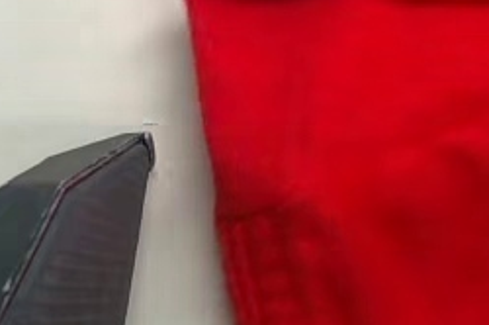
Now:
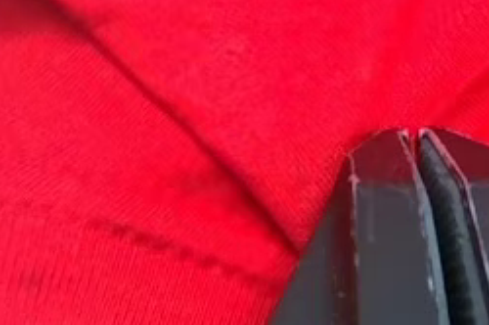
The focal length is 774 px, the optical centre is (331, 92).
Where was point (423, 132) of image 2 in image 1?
moved
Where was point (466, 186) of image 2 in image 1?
moved
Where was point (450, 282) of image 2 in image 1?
on the gripper
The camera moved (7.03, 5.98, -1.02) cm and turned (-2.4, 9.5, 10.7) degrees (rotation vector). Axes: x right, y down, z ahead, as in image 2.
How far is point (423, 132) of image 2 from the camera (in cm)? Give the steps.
Match in image 1: it moved, so can't triangulate
Estimated depth ≈ 8.2 cm
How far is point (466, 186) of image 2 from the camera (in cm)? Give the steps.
Match in image 1: it moved, so can't triangulate
Estimated depth ≈ 7.4 cm
